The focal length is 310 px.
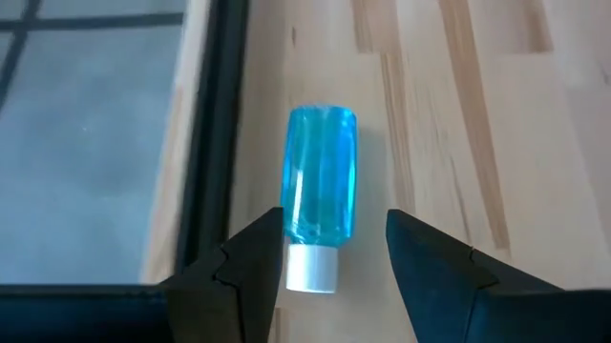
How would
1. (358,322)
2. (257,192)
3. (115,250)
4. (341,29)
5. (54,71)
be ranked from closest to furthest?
(358,322)
(257,192)
(341,29)
(115,250)
(54,71)

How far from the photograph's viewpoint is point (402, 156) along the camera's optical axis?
15.8 centimetres

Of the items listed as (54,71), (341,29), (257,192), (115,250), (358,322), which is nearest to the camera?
(358,322)

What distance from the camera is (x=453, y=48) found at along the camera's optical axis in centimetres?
17.7

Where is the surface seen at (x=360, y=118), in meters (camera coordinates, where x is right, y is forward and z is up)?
(0.028, 0.166, 0.030)

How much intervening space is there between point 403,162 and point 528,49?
10.1 centimetres

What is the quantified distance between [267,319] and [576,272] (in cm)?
14.1

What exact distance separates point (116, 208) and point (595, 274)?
84.9 centimetres

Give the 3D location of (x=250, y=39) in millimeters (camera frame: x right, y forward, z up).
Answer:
(-35, 188, 83)

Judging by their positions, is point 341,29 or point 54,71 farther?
point 54,71

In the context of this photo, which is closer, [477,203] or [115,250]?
[477,203]

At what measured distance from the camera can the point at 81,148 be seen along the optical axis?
0.80 meters

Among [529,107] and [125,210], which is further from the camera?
[125,210]

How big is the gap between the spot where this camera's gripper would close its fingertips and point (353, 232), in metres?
0.04

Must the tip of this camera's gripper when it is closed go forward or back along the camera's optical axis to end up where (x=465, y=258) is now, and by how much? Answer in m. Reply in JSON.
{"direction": "back", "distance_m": 0.040}

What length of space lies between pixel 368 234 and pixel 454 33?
12.9cm

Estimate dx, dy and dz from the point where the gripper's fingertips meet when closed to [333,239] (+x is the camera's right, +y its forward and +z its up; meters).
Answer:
(0.001, 0.022, -0.009)

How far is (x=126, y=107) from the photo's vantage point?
83.4 centimetres

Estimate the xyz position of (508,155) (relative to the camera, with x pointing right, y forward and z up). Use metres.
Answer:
(0.101, 0.154, 0.010)

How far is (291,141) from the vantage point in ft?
0.48

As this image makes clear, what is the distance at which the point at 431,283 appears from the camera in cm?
7.6

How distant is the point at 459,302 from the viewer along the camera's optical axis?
0.213 feet

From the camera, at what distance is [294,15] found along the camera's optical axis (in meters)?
0.19

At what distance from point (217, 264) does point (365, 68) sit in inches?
5.74

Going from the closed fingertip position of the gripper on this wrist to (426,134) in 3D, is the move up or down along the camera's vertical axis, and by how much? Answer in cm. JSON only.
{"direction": "up", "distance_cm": 4.0}

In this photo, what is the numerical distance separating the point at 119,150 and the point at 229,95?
30.23 inches

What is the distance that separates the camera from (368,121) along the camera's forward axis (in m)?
0.17
